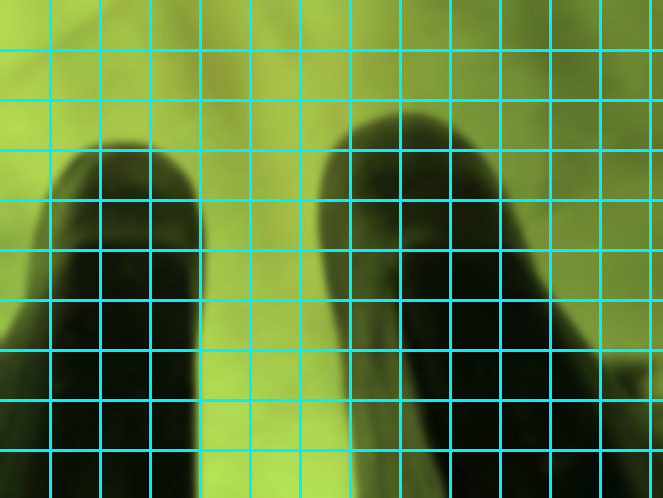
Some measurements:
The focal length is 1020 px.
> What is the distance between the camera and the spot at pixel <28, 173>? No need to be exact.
0.65 m
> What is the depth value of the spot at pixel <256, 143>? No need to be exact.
0.66 m
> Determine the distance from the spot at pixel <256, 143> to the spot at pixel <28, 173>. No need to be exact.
0.15 m
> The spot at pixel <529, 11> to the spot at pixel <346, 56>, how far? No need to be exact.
0.13 m
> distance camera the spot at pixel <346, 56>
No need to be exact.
0.66 m
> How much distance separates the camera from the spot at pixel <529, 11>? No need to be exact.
0.68 m
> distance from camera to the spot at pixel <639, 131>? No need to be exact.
0.69 m
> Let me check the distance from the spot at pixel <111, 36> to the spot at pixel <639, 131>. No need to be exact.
0.35 m
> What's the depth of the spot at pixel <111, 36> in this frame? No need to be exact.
0.65 m
